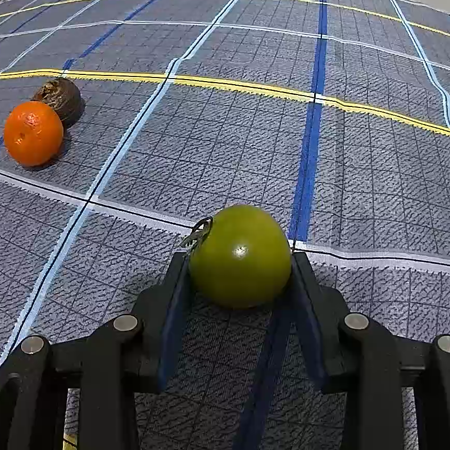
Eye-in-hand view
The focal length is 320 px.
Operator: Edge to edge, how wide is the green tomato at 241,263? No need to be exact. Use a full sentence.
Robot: The real-world width of the green tomato at 241,263 is close to 32 mm.
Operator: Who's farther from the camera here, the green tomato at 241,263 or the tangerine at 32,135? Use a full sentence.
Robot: In terms of distance to the camera, between the green tomato at 241,263 and the tangerine at 32,135 the larger belongs to the tangerine.
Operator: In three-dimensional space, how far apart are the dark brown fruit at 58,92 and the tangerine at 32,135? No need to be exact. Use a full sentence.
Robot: In the real scene, the dark brown fruit at 58,92 and the tangerine at 32,135 are separated by 44 mm, point to point.
